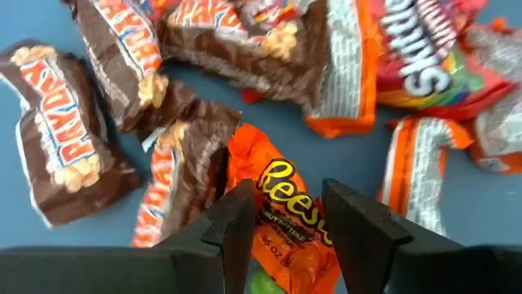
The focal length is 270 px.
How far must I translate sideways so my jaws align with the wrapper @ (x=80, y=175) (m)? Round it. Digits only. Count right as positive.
-0.09

